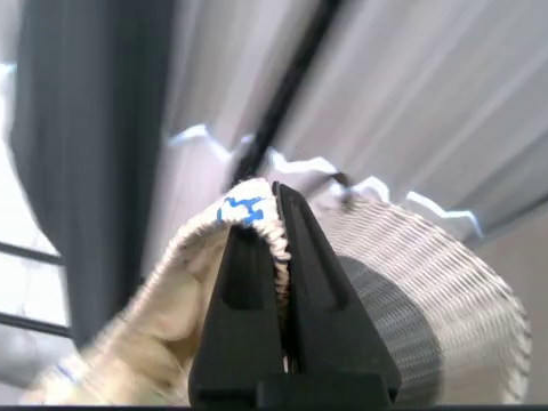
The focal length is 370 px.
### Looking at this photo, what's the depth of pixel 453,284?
24.0in.

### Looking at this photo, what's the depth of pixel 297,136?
45.0in.

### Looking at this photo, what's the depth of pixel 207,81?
39.2in.

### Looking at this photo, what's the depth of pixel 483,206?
53.8in.

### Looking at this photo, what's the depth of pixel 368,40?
35.8in.

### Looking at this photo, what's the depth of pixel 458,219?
55.1in.

